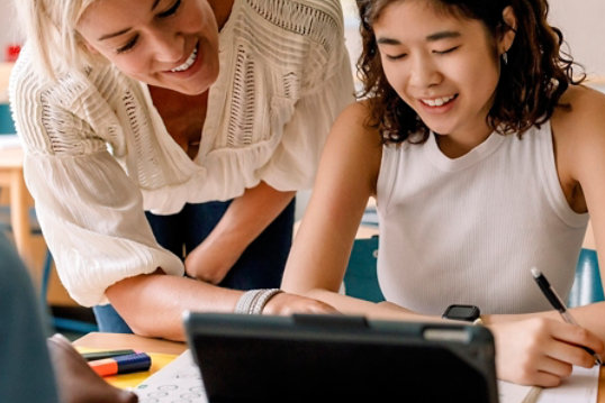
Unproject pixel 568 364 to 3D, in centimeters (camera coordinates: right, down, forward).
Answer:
(30, 18, 129)

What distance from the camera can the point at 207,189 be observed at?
6.54ft

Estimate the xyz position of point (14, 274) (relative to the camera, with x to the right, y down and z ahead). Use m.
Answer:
(-0.16, 0.04, 0.68)

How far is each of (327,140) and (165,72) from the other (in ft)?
0.84

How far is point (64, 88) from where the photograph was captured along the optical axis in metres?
1.71

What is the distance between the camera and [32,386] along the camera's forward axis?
662 mm

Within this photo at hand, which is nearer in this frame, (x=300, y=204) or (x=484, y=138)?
(x=484, y=138)

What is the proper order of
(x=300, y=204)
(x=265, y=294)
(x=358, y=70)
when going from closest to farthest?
(x=265, y=294) < (x=358, y=70) < (x=300, y=204)

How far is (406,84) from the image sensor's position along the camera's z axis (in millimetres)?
1609

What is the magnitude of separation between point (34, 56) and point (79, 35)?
74 mm

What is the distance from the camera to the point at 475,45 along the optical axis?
1.59 meters

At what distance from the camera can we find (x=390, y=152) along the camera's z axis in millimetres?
1744

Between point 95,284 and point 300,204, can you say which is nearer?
point 95,284

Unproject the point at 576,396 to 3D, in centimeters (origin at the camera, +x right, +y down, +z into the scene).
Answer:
(30, 21, 125)

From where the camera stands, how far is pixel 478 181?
5.54ft

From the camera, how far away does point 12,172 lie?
3510 millimetres

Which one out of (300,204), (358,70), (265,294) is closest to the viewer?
(265,294)

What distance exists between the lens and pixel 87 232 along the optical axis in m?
1.70

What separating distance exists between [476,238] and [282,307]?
36cm

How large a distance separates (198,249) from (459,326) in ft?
3.73

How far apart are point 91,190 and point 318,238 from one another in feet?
1.11

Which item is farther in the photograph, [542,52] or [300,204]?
[300,204]

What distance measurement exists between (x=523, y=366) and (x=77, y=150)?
2.51ft
